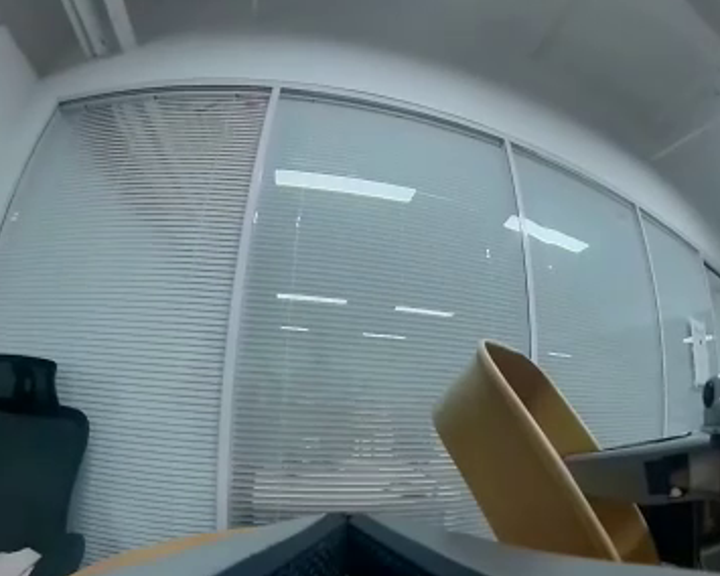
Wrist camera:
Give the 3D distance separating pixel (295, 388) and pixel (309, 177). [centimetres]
About 79.4 cm, straight-line.

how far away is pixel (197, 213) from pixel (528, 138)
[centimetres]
About 171.5 cm apart.

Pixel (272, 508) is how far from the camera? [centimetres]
Looks like 76.5 cm.

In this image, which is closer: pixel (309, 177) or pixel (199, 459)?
Pixel (199, 459) is closest.

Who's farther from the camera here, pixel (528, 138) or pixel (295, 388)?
Pixel (528, 138), it's more distant.

